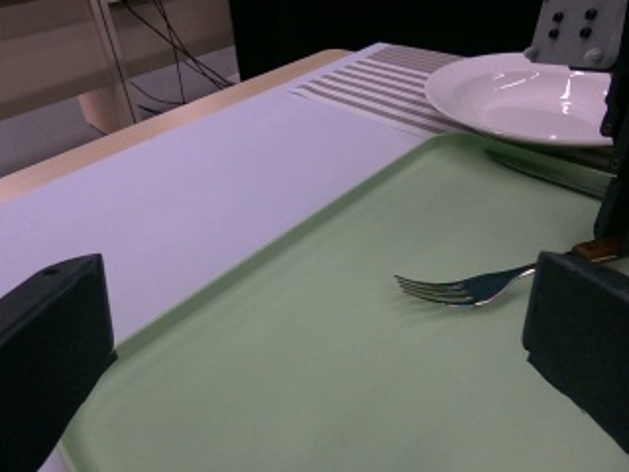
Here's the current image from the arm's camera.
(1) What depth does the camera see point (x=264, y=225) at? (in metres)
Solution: Around 0.325 m.
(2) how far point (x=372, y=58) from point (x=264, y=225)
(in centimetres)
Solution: Close to 40.4 cm.
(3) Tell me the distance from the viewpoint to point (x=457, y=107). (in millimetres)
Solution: It's about 424 mm away.
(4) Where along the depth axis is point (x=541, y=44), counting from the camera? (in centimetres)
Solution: 21.9 cm from the camera.
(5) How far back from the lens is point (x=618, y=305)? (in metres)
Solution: Close to 0.077 m.
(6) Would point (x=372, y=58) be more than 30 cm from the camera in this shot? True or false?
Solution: True.
